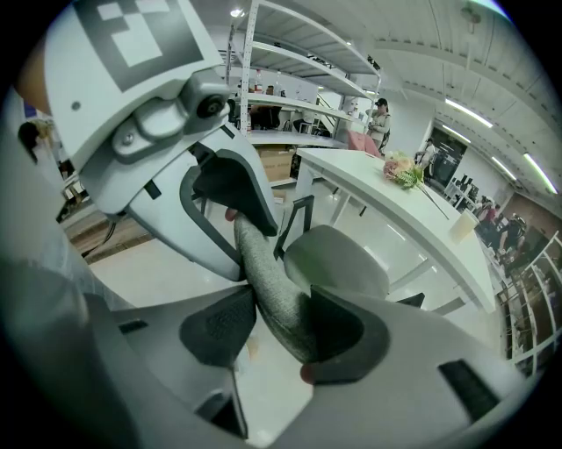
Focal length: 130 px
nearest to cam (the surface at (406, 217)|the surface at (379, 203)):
The surface at (406, 217)
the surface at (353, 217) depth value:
58 inches
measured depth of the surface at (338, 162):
16 inches
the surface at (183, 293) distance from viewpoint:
27 inches
